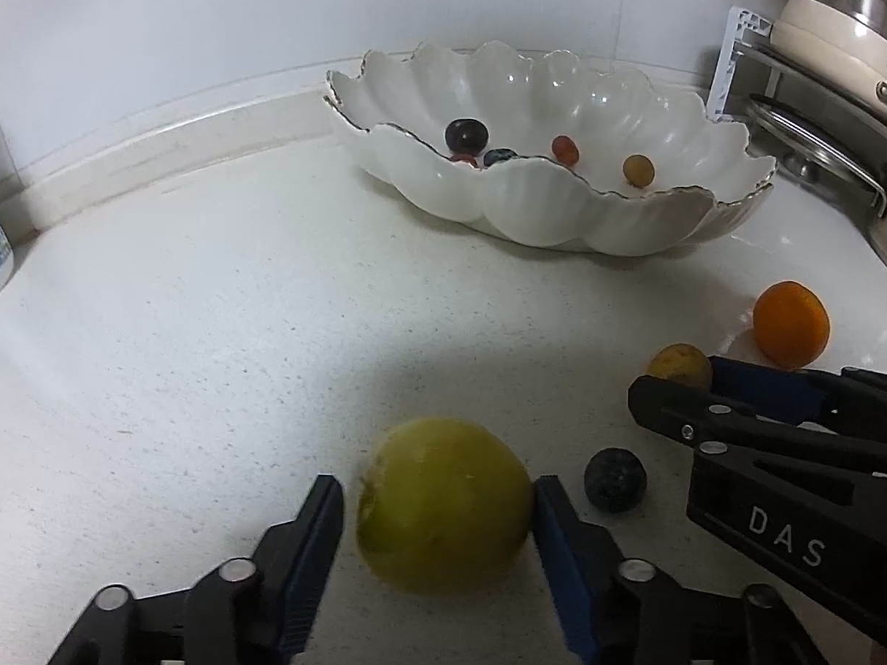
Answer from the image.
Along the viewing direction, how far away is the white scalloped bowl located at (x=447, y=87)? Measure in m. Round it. 0.31 m
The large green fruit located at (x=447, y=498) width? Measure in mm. 43 mm
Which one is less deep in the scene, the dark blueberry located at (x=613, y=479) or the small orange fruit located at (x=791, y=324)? The dark blueberry
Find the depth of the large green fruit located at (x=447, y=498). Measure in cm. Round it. 10 cm
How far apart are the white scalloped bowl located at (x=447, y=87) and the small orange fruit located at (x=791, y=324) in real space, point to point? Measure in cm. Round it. 30 cm
